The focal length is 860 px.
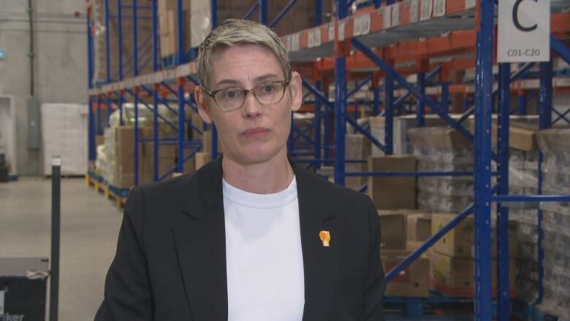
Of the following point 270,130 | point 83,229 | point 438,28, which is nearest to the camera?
point 270,130

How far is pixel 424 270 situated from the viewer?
590cm

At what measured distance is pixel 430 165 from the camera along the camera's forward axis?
6.75 meters

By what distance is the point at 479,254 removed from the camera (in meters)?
3.92

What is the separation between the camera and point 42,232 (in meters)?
11.2

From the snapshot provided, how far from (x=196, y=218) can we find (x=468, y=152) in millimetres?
4755

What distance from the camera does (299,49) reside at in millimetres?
6578

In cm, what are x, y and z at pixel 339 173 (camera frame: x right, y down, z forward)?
(35, 8, 548)

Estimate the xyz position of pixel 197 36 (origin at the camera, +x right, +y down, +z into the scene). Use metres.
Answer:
(-0.94, -1.33, 9.28)

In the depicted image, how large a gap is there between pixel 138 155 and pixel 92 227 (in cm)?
162

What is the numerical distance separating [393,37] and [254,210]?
4.23 meters

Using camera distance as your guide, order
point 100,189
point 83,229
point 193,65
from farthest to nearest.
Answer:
1. point 100,189
2. point 83,229
3. point 193,65

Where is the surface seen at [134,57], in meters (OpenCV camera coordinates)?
(-2.40, -1.64, 13.75)

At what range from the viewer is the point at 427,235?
628cm

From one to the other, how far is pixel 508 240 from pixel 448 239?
0.85 m

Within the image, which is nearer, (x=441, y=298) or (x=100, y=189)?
(x=441, y=298)

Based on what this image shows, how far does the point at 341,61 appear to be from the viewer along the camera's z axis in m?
5.61

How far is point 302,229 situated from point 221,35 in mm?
459

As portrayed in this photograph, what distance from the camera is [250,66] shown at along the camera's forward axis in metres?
1.83

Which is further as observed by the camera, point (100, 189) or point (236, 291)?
point (100, 189)

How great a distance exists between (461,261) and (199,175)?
4242 millimetres

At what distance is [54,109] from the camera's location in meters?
20.4

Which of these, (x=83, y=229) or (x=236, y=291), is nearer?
(x=236, y=291)
